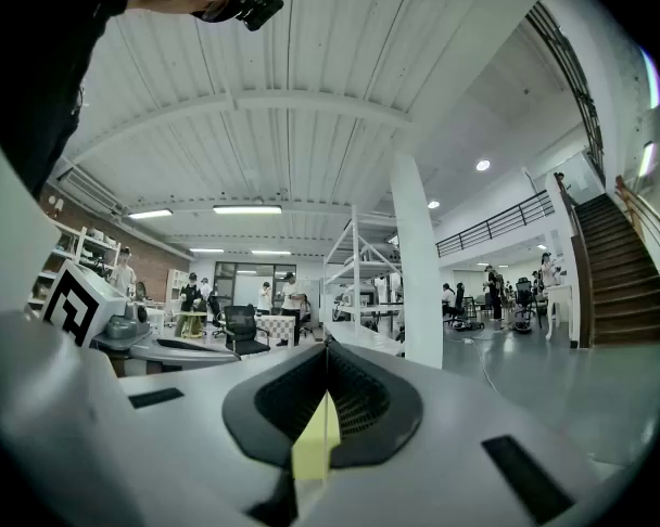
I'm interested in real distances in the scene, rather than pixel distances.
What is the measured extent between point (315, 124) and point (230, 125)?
0.924 metres

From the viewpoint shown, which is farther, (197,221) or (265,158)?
(197,221)

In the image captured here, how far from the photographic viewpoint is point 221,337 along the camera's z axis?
3.610 m

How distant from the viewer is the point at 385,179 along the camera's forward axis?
6.593ft

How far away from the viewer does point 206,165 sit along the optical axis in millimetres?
1776

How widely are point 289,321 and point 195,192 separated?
2820 millimetres

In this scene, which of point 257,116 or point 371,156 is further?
point 371,156

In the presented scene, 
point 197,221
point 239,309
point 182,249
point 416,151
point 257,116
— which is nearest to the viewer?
point 257,116

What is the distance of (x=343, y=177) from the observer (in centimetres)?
223.9

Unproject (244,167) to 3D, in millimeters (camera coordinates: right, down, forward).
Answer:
(-1189, -1342, 1939)

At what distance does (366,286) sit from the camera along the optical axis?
5.579 ft

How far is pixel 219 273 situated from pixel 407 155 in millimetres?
5407

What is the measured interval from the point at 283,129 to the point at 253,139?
0.394m

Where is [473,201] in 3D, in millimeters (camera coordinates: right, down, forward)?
(5389, -2319, 4758)

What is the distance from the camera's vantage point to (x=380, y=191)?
2.266 m

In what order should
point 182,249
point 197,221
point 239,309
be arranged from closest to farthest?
point 239,309 < point 197,221 < point 182,249

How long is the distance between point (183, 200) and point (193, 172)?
989 millimetres

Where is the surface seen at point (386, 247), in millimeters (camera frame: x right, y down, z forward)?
(569, -156, 1582)

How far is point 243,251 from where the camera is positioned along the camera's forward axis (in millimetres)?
4777

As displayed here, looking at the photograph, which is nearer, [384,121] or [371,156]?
[384,121]

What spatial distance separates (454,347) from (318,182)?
3404mm

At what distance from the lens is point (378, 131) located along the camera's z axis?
1469 millimetres

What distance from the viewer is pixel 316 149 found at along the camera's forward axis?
173.2 centimetres
